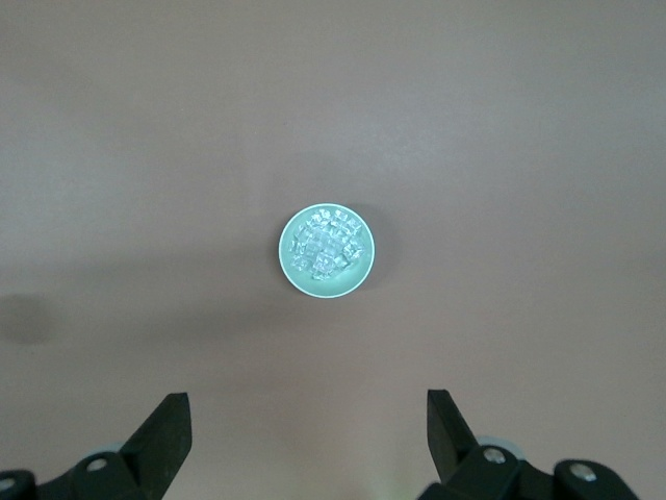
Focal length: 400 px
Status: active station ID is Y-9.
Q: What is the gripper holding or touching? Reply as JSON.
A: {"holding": null, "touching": null}
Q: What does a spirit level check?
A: Whether a surface is level or plumb
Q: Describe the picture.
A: A small pale aqua bowl of clear cubes sits on a plain greyish surface, with two dark gripper fingers at the bottom edge.
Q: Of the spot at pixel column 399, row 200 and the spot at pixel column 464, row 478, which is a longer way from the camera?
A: spot at pixel column 399, row 200
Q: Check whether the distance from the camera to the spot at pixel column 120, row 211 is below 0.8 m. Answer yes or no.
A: yes
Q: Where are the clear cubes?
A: The clear cubes are in the small pale bowl.
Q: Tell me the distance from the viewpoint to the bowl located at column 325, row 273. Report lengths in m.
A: 0.598
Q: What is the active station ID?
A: Y-9
